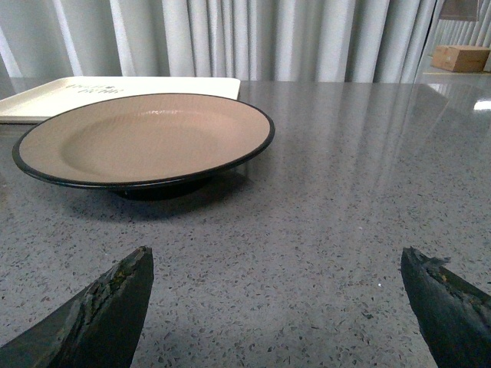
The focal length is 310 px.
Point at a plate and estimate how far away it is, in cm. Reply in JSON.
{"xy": [146, 138], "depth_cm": 33.2}
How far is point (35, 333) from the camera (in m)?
0.063
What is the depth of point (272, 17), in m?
0.644
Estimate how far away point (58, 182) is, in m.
0.202
